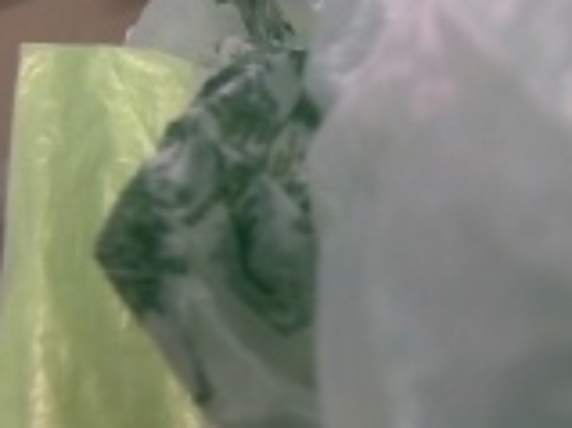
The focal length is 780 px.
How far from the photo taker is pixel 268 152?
0.081 metres

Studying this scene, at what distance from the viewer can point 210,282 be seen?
79 mm

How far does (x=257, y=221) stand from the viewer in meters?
0.079

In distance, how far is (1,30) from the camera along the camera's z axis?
1.449 meters
